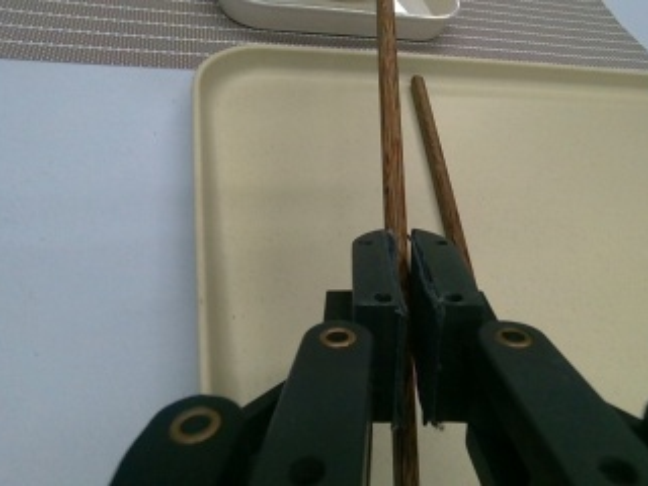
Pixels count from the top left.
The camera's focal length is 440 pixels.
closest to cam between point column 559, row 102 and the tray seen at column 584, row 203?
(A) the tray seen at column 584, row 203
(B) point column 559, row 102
A
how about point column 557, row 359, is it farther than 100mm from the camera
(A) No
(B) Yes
A
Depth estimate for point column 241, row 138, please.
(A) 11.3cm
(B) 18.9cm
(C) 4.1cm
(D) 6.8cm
B
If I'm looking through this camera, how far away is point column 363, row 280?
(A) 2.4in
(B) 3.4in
B
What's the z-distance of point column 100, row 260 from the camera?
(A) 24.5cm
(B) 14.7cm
B
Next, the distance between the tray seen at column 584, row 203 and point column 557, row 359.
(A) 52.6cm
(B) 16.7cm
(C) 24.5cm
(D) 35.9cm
B
